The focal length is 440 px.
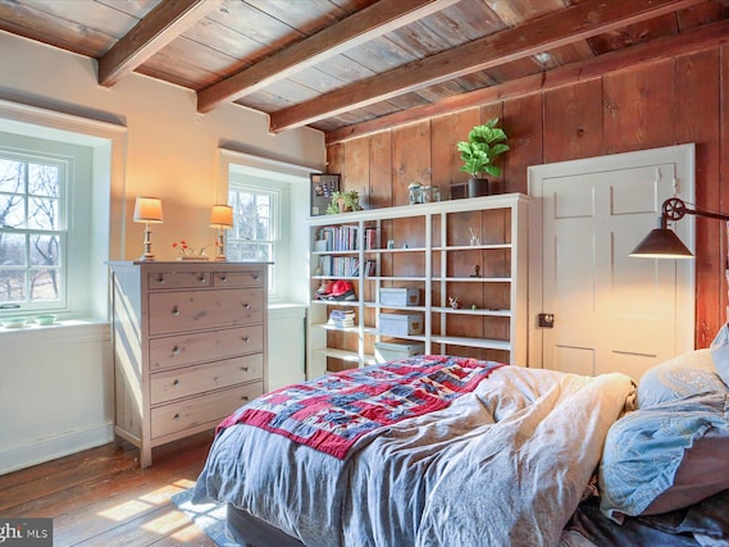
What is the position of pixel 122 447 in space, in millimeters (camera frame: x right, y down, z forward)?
(-1657, 1194, 3050)

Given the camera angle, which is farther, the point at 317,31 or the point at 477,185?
the point at 477,185

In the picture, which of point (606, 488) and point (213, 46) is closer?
point (606, 488)

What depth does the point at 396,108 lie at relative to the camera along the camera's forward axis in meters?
3.85

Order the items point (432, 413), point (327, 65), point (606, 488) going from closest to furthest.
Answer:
point (606, 488) → point (432, 413) → point (327, 65)

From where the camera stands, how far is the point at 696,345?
8.57 ft

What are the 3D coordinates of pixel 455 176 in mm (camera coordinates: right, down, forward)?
(757, -807, 3628)

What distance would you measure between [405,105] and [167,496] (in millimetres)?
3311

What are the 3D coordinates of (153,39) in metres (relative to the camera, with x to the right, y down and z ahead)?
(-1.15, -1.28, 2.43)

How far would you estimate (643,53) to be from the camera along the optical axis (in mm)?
2729

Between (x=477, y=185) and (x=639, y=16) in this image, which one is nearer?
(x=639, y=16)

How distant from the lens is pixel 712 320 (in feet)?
8.40

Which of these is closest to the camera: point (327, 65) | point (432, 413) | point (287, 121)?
point (432, 413)

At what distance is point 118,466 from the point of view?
109 inches

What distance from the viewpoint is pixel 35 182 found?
3.05 meters

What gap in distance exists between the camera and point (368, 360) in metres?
4.03

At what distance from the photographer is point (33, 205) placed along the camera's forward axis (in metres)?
3.05

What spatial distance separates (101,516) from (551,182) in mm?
3358

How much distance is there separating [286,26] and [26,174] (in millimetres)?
2030

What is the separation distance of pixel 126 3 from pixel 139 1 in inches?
3.1

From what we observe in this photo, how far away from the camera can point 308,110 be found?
3.70 m

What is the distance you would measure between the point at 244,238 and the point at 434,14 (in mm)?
2580

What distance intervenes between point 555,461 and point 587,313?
6.92ft
